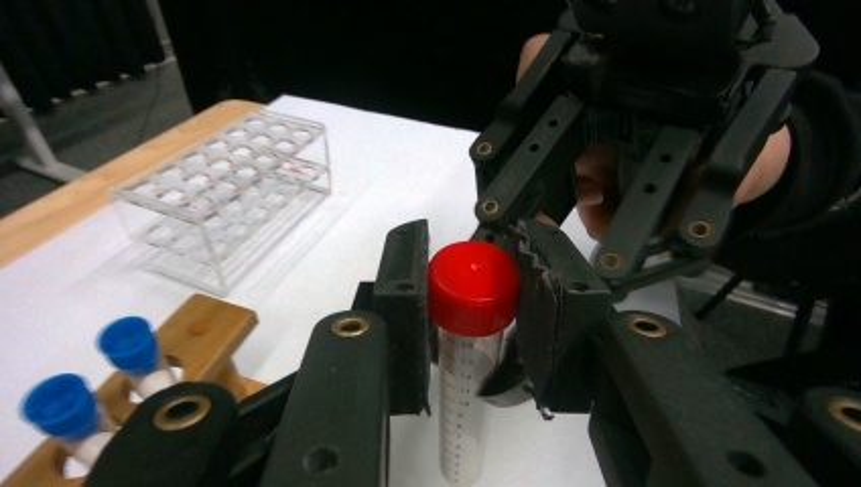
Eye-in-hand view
Q1. What's the physical length of the blue cap at pixel (x=61, y=410)?
A1. 2.2 cm.

